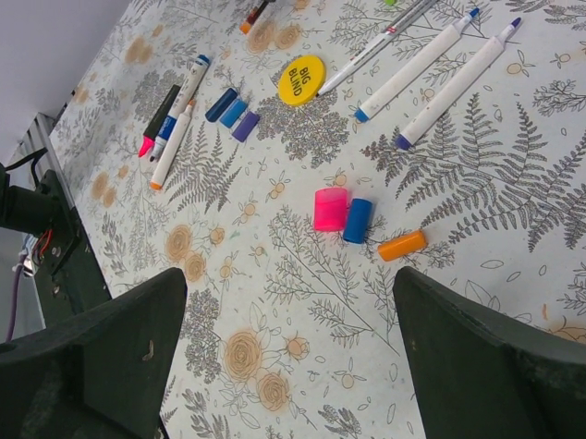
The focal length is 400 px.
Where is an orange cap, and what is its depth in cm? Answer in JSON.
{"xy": [410, 242], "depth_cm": 26.2}
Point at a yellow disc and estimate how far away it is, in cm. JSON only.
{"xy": [302, 79], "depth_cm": 36.7}
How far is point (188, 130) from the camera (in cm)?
46.3
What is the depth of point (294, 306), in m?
0.312
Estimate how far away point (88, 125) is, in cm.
63.3
